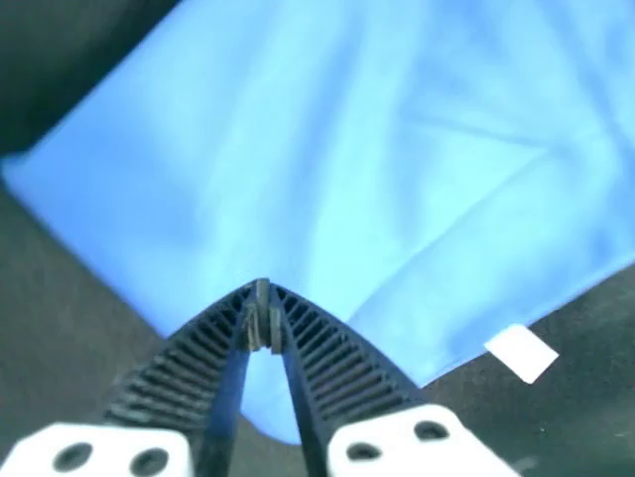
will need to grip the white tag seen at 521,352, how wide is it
That'd be about 0.9 inches.
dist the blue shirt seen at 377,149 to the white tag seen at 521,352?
That's roughly 4.0 inches.
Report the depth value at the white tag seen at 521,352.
Looks like 7.3 inches.
